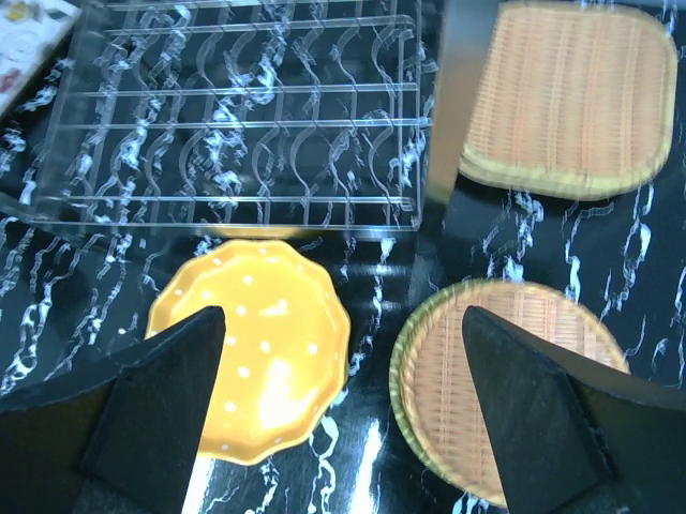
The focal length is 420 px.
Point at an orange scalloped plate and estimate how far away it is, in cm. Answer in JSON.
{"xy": [282, 372], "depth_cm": 37.1}
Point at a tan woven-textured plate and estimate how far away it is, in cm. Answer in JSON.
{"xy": [572, 118], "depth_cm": 40.4}
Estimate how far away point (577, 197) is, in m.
0.408
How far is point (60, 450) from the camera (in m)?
0.066
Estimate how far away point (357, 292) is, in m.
0.414
